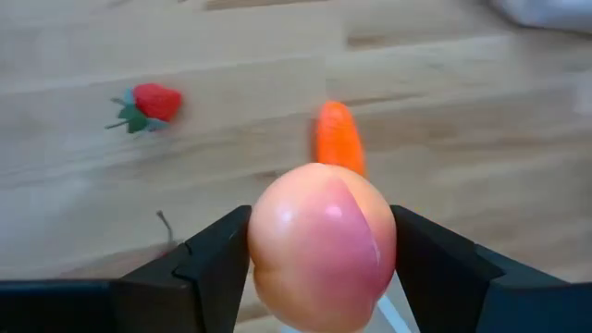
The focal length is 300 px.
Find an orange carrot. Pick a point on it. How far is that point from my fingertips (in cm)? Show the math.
Where the fingertips would meet: pixel (326, 221), depth ~ 11.0 cm
Orange carrot: pixel (339, 152), depth ~ 23.4 cm
Forward = object depth - fingertip depth = 23.4 - 11.0 = 12.4 cm
Right of the fingertips ~ 2.2 cm
Down from the fingertips ~ -3.2 cm
Total distance = sqrt(forward**2 + right**2 + down**2) = sqrt(12.4**2 + 2.2**2 + (-3.2)**2) = 13.0 cm
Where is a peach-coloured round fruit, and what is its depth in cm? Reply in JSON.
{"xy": [324, 245], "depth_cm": 8.5}
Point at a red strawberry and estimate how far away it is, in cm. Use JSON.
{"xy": [157, 98], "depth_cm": 21.0}
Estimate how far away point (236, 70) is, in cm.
24.1
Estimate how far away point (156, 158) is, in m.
0.238
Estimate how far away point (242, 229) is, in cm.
8.9
